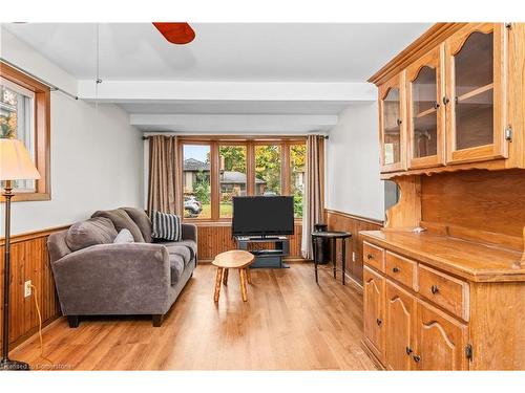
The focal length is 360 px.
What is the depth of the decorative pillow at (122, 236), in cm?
368.3
